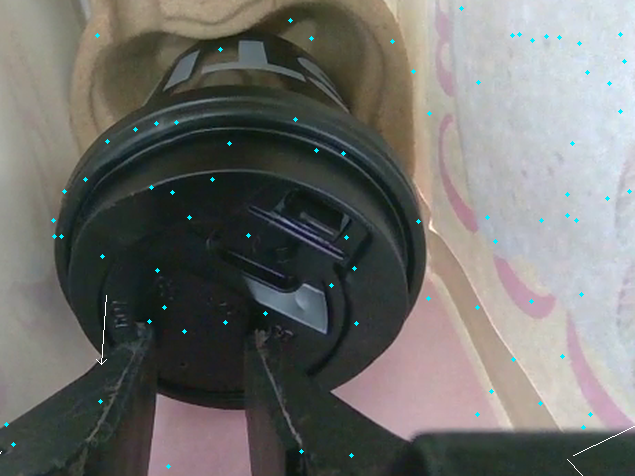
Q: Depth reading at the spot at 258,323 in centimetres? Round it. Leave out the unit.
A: 15
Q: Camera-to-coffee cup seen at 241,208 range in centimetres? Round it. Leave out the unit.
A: 13
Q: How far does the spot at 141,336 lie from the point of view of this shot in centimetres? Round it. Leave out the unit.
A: 13
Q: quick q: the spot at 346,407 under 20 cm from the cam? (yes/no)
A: Yes.
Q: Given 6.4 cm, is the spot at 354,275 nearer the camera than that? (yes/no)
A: No.
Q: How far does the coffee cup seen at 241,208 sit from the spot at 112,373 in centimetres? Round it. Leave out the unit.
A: 5
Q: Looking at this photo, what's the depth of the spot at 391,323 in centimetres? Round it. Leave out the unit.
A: 16
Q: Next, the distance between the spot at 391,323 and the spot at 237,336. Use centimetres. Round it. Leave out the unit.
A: 4
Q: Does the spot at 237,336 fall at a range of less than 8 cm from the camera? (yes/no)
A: No.
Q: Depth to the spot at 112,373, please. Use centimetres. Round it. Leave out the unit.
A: 10
